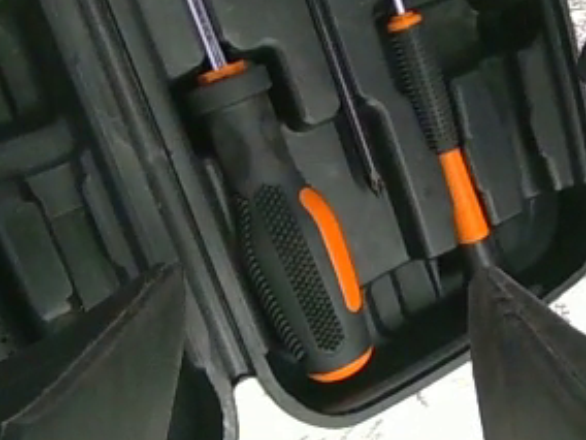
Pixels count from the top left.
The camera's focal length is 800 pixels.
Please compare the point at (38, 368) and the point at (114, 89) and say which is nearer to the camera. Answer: the point at (38, 368)
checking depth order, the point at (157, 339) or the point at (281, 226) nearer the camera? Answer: the point at (157, 339)
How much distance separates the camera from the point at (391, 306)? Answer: approximately 0.28 m
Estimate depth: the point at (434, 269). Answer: approximately 0.28 m
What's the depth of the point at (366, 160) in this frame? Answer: approximately 0.25 m
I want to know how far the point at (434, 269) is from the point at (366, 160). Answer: approximately 0.05 m
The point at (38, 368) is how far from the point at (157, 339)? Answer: approximately 0.03 m
